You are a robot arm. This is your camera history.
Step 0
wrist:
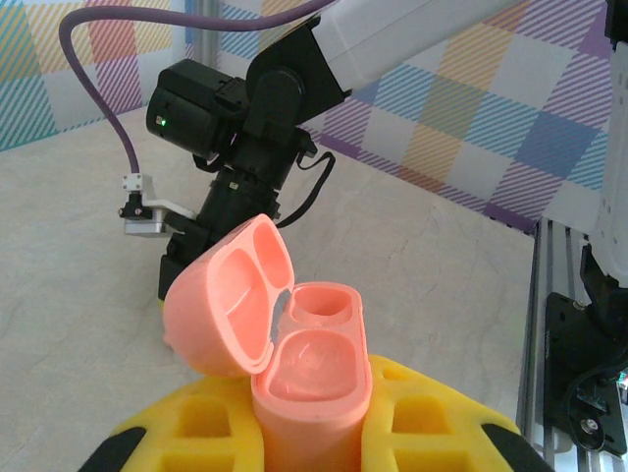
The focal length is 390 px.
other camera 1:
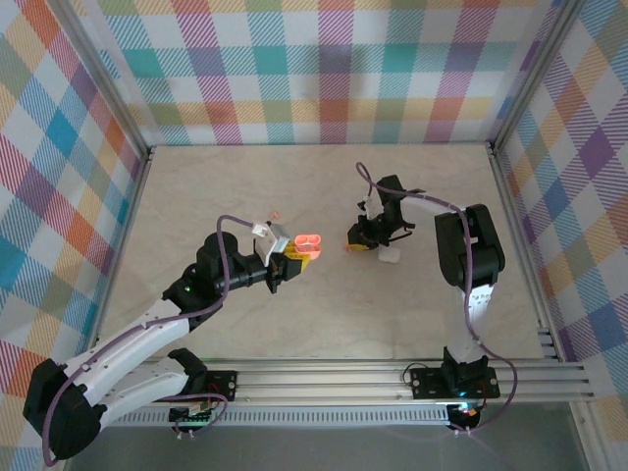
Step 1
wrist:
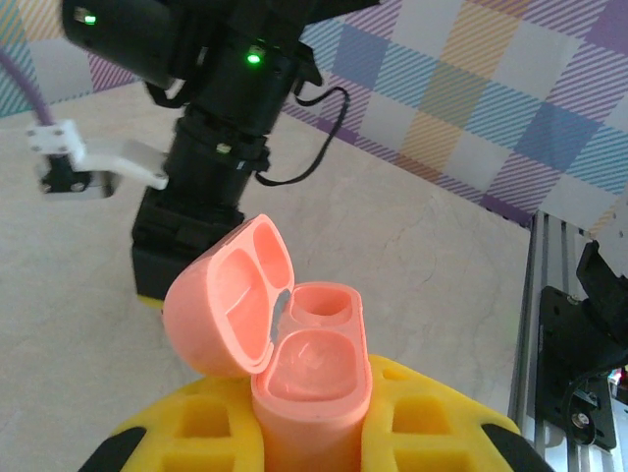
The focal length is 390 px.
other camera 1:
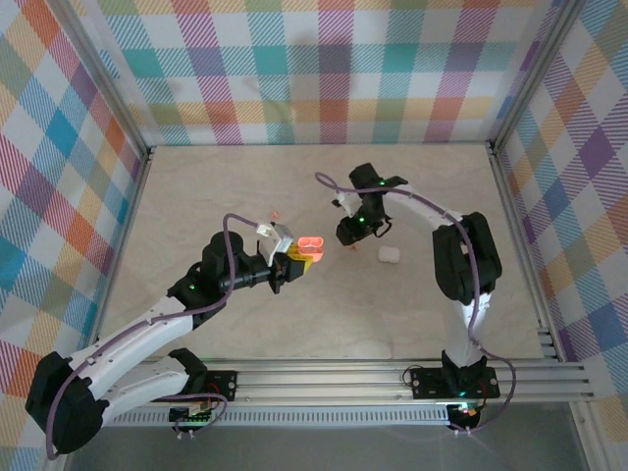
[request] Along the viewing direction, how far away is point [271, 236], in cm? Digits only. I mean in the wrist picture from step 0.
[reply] 11
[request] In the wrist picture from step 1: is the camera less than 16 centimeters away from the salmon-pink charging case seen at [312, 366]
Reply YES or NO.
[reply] YES.
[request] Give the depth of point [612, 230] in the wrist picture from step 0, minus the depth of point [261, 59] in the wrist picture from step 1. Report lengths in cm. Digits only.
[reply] 10
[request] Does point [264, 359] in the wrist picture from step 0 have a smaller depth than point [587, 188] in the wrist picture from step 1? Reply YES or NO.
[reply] YES.
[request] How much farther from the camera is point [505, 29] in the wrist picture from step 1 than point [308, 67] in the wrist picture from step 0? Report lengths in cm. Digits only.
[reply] 30
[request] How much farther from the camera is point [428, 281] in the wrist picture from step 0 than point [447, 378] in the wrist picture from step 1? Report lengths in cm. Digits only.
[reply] 12
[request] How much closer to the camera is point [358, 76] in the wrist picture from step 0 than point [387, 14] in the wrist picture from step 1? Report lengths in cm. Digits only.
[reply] 37
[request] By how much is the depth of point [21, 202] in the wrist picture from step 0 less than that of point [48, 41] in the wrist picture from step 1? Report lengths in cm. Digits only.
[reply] 9
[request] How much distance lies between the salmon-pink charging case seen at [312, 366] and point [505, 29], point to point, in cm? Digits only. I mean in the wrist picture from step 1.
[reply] 66
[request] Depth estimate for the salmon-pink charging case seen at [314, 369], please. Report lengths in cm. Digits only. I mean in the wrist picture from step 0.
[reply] 7
